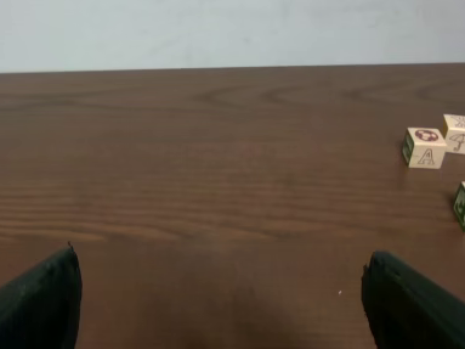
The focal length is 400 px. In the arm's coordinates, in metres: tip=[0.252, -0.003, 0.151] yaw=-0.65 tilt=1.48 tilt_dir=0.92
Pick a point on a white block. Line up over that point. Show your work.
White block: pixel (464, 130)
Going straight down, the gripper lands: below the image
Offset right in the image ≈ 0.239 m
Offset up in the image ≈ 0.269 m
Image right, in the arm's axes = (cos(yaw), sin(yaw)) = (cos(-0.65), sin(-0.65)) = (0.796, -0.605)
Image up, in the arm's axes = (-sin(yaw), cos(yaw)) = (0.605, 0.796)
Move = offset right · image right + offset up · image up = 0.239 · (0.796, -0.605) + 0.269 · (0.605, 0.796) = (0.353, 0.070) m
New position = tip + move = (0.252, -0.003) + (0.353, 0.070) = (0.605, 0.067) m
Length of the move = √(0.353² + 0.070²) = 0.360 m
Lined up before the move (within 0.02 m)? 0.360 ≥ 0.02, so no
